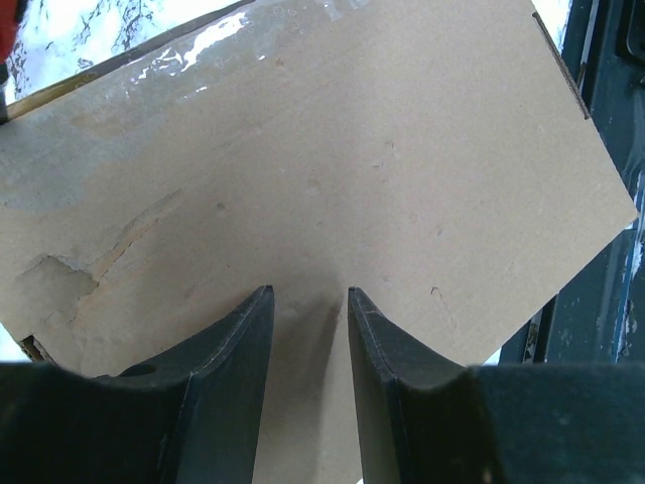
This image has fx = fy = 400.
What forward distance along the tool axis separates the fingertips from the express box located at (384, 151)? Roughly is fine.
It's 2 in.
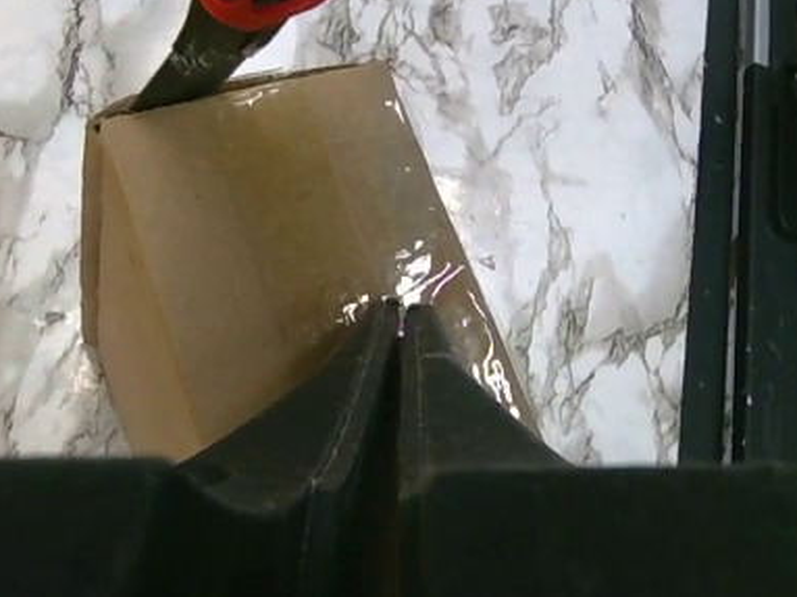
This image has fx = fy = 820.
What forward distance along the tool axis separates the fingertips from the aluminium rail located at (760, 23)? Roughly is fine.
It's 13 in.
